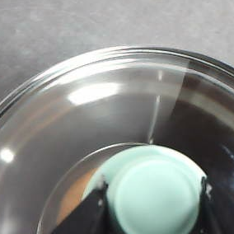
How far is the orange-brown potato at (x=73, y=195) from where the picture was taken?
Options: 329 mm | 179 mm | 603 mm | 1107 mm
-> 179 mm
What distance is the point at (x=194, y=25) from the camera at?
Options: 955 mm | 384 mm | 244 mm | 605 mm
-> 384 mm
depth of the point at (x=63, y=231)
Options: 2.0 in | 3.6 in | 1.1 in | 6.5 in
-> 3.6 in
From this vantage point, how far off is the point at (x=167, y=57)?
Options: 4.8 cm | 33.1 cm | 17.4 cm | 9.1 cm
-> 17.4 cm
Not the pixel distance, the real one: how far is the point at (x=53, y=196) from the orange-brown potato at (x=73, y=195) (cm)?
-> 0.9 cm.
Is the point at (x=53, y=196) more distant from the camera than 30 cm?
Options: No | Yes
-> No
